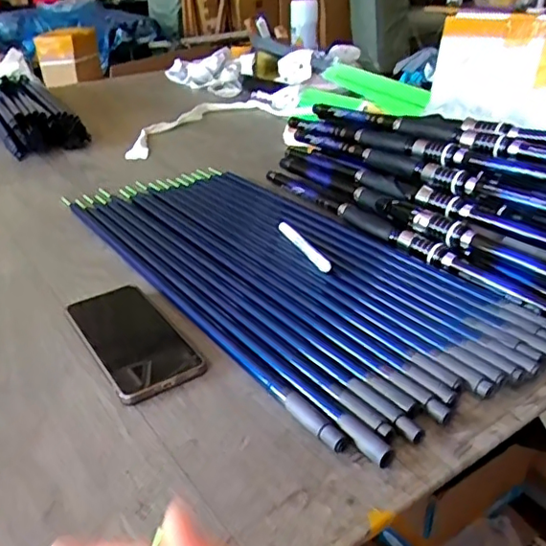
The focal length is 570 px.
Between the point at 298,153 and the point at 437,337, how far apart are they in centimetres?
47.6

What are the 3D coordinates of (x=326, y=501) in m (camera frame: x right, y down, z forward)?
(0.034, 0.146, 0.365)

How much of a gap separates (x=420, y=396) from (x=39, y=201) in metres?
0.644

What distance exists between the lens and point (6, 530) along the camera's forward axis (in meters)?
0.359

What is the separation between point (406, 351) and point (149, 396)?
0.708ft

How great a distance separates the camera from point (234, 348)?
1.629ft

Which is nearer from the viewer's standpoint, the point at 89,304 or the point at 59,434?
the point at 59,434

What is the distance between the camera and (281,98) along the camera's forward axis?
4.396 feet

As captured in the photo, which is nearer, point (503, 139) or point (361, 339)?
point (361, 339)

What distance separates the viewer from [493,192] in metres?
0.634

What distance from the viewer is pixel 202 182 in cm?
87.9

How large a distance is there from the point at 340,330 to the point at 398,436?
0.422ft

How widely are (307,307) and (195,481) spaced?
21.2cm

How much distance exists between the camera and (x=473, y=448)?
40.0 centimetres

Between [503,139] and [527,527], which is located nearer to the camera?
[503,139]

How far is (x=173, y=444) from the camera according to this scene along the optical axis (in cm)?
41.5

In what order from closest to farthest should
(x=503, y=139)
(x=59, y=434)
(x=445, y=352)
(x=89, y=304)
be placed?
(x=59, y=434)
(x=445, y=352)
(x=89, y=304)
(x=503, y=139)

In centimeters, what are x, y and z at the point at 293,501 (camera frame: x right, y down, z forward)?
(1.3, 14.6, 36.7)

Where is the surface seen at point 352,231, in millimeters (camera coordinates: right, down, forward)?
(96, -51, 694)

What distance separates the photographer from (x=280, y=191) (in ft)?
2.759

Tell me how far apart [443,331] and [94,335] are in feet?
1.033

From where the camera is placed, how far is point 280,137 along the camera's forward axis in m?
1.057

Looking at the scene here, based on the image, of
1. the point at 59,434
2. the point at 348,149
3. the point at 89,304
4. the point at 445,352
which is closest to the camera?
the point at 59,434
